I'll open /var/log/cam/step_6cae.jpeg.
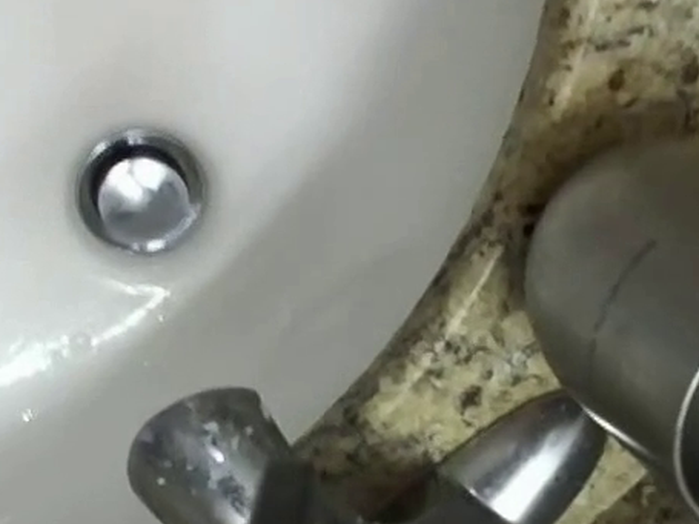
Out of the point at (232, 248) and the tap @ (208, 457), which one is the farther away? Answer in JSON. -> {"value": "point at (232, 248)"}
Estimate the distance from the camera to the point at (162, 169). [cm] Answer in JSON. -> {"value_cm": 46.9}
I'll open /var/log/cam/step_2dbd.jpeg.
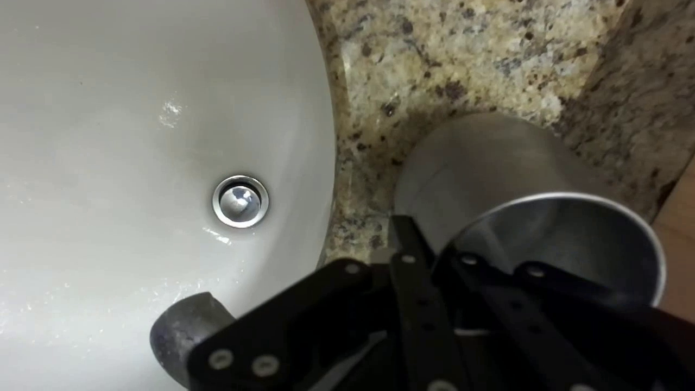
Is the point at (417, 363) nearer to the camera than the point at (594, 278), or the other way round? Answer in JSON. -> {"value": "point at (417, 363)"}
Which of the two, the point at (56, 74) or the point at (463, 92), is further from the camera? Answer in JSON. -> {"value": "point at (56, 74)"}
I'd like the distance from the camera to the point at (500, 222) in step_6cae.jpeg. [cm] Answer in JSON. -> {"value_cm": 35.2}
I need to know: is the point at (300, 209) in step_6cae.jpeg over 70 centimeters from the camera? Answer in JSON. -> {"value": false}
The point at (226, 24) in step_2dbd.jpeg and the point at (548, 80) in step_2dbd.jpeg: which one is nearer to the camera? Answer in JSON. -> {"value": "point at (548, 80) in step_2dbd.jpeg"}
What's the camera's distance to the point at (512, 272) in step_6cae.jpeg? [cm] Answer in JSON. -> {"value_cm": 35.9}
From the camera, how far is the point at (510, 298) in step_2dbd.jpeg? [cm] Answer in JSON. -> {"value_cm": 10.0}
